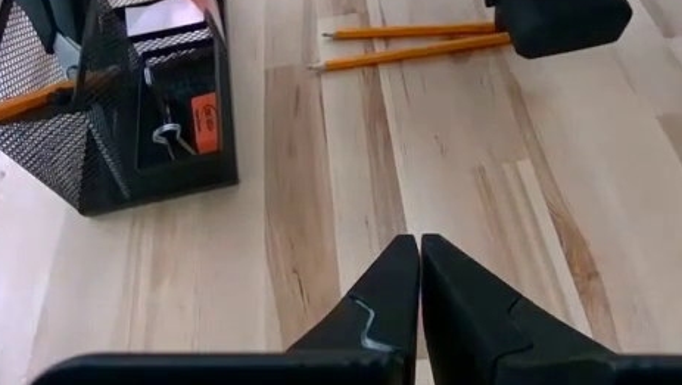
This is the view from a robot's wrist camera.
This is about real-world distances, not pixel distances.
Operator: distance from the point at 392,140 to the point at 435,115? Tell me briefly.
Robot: They're about 3.7 cm apart.
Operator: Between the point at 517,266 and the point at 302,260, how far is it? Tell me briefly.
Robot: I'd say 12.8 cm.
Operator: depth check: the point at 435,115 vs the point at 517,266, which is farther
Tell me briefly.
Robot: The more distant is the point at 435,115.
